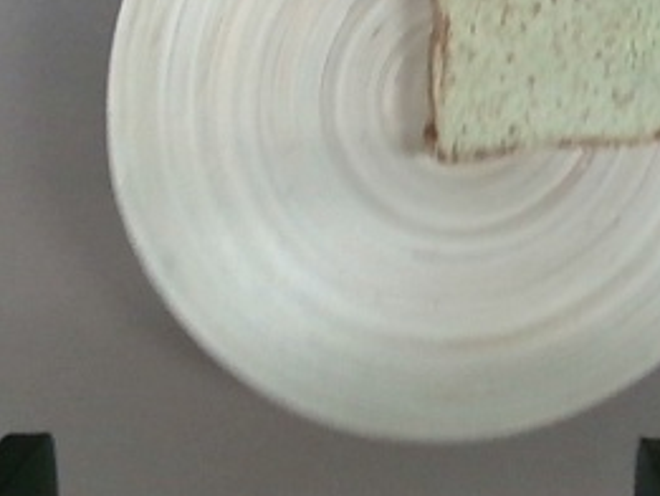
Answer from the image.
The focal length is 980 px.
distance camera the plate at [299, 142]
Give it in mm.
415 mm

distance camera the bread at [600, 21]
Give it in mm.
393 mm

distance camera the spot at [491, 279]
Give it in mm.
452 mm

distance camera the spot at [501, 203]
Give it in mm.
447 mm

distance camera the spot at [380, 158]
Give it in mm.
430 mm

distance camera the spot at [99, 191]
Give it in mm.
420 mm

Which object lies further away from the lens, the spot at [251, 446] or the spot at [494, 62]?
The spot at [251, 446]

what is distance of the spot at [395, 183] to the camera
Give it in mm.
436 mm

